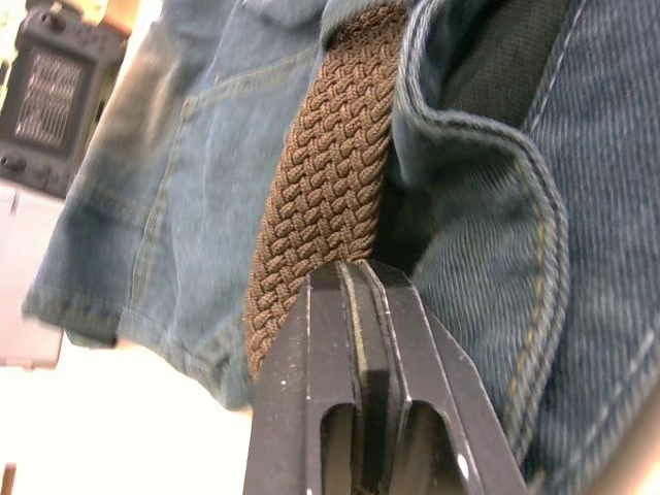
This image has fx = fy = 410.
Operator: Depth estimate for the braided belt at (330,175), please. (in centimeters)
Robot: 10.0 centimeters
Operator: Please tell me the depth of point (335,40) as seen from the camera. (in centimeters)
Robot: 11.3 centimeters
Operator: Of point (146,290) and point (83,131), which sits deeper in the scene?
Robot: point (83,131)
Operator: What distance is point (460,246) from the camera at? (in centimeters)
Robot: 8.7 centimeters
